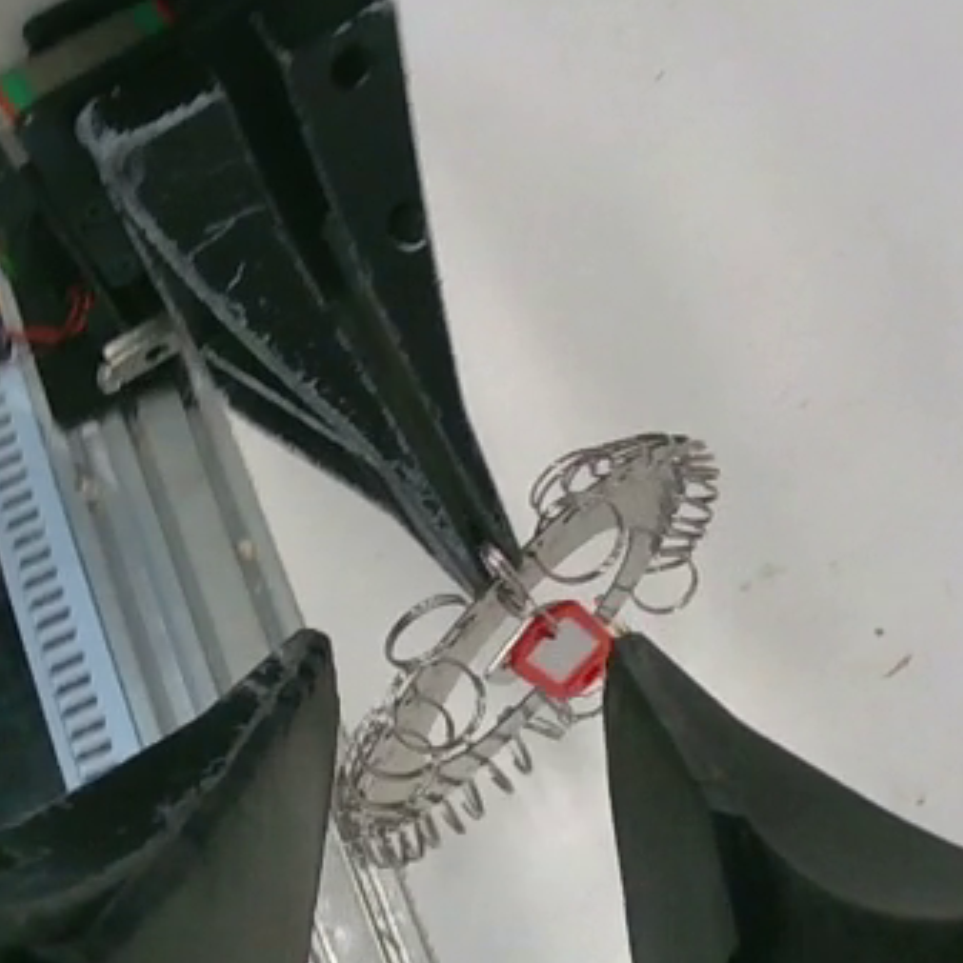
left or right to line up w/ the red-tagged key at (564, 650)?
[A] left
[B] right
[B]
How far forward is the red-tagged key at (564, 650), measured from the fingertips along where the gripper points?
[A] 16 centimeters
[B] 9 centimeters
[C] 5 centimeters
[D] 27 centimeters
[C]
